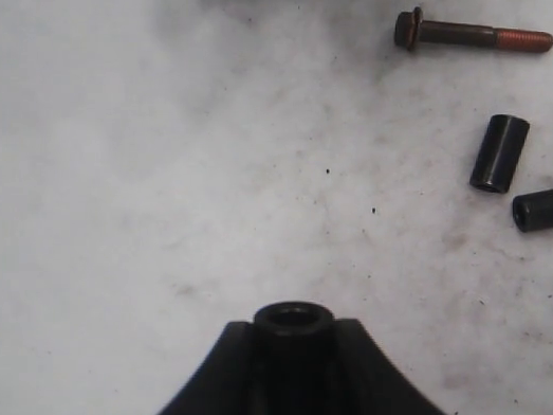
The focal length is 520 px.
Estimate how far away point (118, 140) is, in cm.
26.1
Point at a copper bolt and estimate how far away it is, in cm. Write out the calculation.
Location: (412, 30)
Edge pixels: (396, 28), (532, 31)
Size in pixels = √((532 - 396)² + (31 - 28)²) = 136 px
Actual size ≈ 6.5 cm
Distance from the camera = focal length × actual size / size in pixels = 520 × 6.5 / 136 = 24.9 cm
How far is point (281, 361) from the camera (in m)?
0.11
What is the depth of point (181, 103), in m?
0.26
